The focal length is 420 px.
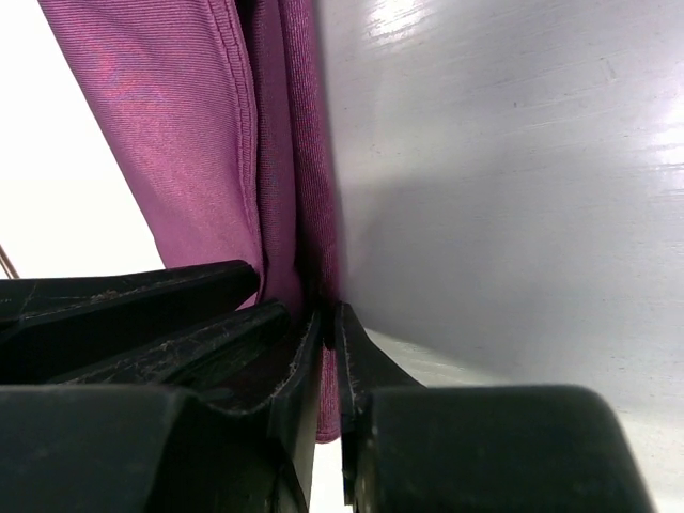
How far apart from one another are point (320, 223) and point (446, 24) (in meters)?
0.06

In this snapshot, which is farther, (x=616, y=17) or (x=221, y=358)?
(x=221, y=358)

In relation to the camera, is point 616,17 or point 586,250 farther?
point 586,250

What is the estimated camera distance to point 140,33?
115 mm

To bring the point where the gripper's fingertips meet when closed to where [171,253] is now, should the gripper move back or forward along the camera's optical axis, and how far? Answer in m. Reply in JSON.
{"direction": "forward", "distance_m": 0.023}

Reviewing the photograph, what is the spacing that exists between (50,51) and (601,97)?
0.20 m

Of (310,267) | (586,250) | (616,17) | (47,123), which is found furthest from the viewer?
(47,123)

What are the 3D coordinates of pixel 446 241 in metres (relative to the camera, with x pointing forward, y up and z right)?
(0.117, 0.005, 0.028)

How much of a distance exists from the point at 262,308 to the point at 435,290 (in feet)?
0.17

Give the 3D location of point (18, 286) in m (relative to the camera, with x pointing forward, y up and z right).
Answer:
(0.094, -0.006, -0.073)

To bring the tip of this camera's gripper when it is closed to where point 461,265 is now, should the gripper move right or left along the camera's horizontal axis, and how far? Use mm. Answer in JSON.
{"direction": "right", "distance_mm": 38}

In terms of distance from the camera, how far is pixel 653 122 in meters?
0.08

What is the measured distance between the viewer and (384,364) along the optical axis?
0.09 metres

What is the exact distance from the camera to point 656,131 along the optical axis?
0.08 meters

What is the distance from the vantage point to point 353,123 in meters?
0.11

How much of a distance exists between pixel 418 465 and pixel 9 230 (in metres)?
0.38

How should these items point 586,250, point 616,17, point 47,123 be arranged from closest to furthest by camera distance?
point 616,17, point 586,250, point 47,123

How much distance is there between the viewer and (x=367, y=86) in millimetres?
107

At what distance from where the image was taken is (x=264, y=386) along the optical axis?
0.08 m

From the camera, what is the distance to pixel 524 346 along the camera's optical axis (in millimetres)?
120

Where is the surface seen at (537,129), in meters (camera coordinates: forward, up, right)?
(0.091, 0.028, 0.042)

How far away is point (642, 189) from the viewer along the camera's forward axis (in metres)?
0.09

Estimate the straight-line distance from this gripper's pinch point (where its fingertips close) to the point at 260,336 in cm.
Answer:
4.2

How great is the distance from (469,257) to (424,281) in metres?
0.02

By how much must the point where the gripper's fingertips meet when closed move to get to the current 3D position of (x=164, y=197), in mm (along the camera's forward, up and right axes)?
(2, 42, -59)

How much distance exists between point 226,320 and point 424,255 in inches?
2.29

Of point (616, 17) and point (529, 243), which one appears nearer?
point (616, 17)
